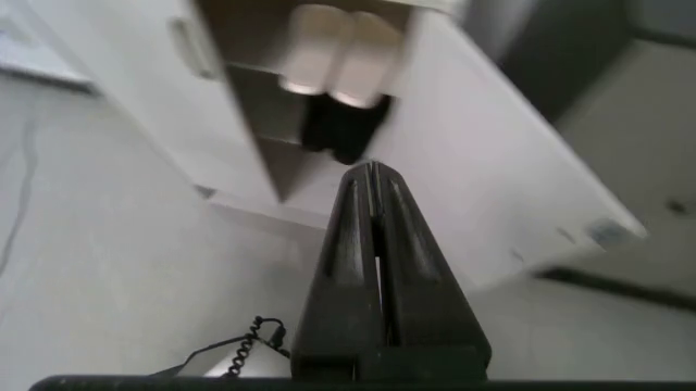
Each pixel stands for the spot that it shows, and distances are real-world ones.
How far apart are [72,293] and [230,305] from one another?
1.554 ft

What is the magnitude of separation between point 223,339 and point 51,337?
489mm

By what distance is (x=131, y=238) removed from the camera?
1.058m

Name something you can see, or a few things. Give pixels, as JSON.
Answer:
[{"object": "cream slippers", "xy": [332, 60]}, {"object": "black slippers", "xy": [339, 125]}, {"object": "black cable", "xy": [249, 337]}]

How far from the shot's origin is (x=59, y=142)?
1189 mm

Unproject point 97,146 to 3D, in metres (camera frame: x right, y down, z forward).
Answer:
(-0.825, -0.161, 1.171)

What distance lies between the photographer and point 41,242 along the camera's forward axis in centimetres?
107.6

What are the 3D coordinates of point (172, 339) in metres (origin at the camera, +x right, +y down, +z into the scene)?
(-0.480, 0.403, 0.977)

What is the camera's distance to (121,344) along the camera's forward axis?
979 mm

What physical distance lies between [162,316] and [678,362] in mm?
1470

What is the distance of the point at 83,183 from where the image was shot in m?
1.133

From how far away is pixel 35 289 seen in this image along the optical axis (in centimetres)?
103.5

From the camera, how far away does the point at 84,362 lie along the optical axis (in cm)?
96.8

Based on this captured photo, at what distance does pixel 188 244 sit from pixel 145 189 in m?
0.242

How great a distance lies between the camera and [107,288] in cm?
102.4
